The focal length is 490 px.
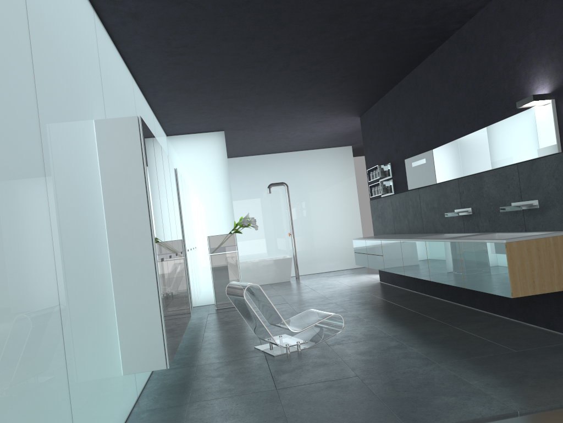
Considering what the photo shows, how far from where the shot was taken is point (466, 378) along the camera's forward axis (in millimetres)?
4140

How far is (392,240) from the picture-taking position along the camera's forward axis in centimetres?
779

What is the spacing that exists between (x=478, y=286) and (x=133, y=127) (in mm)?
3862

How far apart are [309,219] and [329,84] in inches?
275

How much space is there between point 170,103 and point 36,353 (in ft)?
21.0

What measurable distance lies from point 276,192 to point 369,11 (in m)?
9.40

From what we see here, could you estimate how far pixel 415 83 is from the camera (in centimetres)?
800

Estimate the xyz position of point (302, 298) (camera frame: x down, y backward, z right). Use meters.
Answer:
(1.56, -9.93, 0.43)

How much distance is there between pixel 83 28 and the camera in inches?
167

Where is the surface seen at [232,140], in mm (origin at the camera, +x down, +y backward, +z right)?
(-2022, -12044, -1216)

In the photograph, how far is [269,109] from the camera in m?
9.49

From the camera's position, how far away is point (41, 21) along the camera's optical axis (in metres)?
3.14

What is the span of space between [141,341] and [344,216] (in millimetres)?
11308

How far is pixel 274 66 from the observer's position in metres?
7.03

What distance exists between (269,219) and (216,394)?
10.4 metres

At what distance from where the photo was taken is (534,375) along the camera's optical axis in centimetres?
400

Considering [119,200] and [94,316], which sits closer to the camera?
[94,316]

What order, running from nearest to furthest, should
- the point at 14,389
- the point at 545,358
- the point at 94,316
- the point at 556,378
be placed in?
1. the point at 14,389
2. the point at 94,316
3. the point at 556,378
4. the point at 545,358

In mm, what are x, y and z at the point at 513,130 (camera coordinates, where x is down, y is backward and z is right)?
(-1030, -5475, 2609)

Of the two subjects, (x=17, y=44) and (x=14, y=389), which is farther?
(x=17, y=44)

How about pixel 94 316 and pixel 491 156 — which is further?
pixel 491 156

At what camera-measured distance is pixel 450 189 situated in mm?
7192

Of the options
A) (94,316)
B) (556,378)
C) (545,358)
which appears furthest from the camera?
(545,358)
